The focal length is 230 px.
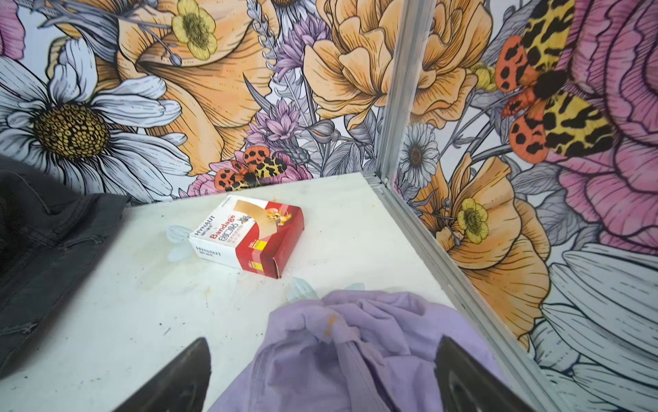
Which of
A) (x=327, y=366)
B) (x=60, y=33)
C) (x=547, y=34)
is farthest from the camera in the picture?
(x=60, y=33)

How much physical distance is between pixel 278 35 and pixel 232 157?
216 mm

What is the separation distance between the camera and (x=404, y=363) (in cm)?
22.4

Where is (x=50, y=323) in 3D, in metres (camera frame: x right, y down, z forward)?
(-0.331, 0.120, 0.279)

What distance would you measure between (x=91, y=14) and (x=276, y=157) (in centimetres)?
30.4

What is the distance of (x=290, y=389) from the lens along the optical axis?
0.585 ft

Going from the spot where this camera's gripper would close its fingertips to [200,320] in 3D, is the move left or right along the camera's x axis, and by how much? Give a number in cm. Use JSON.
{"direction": "left", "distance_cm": 14.9}

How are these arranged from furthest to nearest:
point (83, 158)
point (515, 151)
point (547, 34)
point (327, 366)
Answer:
point (83, 158) → point (515, 151) → point (547, 34) → point (327, 366)

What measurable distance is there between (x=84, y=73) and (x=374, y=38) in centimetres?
45.0

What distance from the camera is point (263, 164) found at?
1.606 ft

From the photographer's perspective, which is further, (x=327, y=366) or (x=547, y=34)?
(x=547, y=34)

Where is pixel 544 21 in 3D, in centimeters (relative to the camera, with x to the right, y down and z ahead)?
(22.3, -18.5, 23.3)

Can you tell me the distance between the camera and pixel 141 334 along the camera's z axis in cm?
27.1

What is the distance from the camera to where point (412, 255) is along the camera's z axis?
0.356 meters

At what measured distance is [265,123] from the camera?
440 millimetres

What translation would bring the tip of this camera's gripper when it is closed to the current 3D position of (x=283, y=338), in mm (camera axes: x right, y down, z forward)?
(-32, 45, 100)

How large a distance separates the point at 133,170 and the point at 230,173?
167 millimetres

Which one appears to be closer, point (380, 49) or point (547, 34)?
point (547, 34)

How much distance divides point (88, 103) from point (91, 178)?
5.11 inches

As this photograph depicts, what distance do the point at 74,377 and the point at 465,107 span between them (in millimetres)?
567

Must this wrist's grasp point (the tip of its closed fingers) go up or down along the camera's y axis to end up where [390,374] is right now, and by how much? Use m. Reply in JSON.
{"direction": "down", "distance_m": 0.085}

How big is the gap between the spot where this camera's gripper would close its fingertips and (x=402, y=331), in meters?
0.181

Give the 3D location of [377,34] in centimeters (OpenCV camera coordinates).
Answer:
(9.5, -29.6, 40.0)

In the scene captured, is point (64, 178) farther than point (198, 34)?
Yes

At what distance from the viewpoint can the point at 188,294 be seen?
30.8 cm

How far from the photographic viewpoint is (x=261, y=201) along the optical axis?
379mm

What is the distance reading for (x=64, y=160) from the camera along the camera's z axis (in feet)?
1.284
